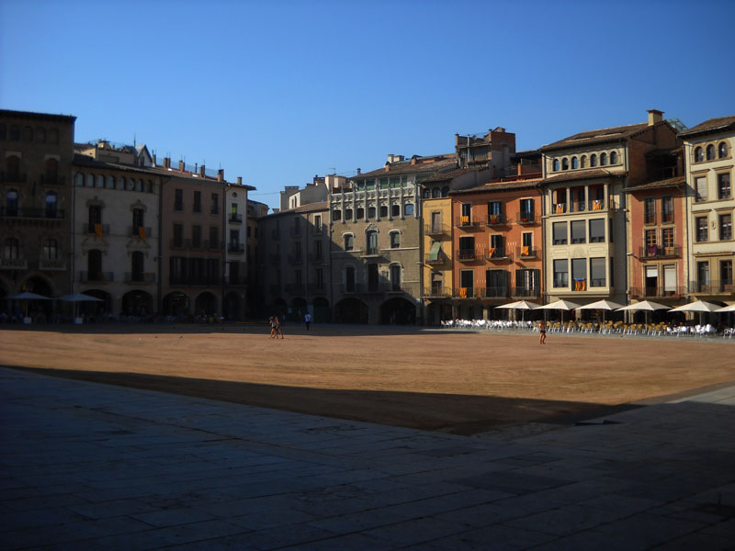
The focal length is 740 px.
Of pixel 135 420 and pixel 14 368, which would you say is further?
pixel 14 368

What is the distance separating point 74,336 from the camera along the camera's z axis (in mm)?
46375

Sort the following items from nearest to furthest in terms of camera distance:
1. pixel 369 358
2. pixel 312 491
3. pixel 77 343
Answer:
pixel 312 491 → pixel 369 358 → pixel 77 343

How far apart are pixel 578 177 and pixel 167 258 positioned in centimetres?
4128

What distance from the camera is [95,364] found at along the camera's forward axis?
27.1m

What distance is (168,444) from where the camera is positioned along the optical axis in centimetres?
1124

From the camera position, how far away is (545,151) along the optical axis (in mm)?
68875

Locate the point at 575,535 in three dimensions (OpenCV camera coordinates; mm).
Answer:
(1965, 2460, 7012)

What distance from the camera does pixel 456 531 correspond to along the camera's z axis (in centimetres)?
708

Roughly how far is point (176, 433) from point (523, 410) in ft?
27.4

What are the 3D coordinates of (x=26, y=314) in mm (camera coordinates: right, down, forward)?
(-30625, 3504, 66625)

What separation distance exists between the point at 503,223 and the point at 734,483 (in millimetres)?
63385

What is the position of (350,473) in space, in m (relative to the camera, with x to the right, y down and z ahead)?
(-0.22, 2.60, 9.74)

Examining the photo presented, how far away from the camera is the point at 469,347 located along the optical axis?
41.7 metres

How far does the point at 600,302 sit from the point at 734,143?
15.6 meters

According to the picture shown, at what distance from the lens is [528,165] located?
77000 millimetres

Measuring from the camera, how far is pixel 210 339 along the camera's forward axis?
46875 mm

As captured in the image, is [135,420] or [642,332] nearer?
[135,420]

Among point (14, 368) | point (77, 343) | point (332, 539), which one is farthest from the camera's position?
point (77, 343)

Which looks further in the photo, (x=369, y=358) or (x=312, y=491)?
(x=369, y=358)

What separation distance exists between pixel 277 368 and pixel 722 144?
4483 centimetres

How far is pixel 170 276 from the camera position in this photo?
251 ft

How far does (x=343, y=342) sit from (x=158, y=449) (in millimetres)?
35030
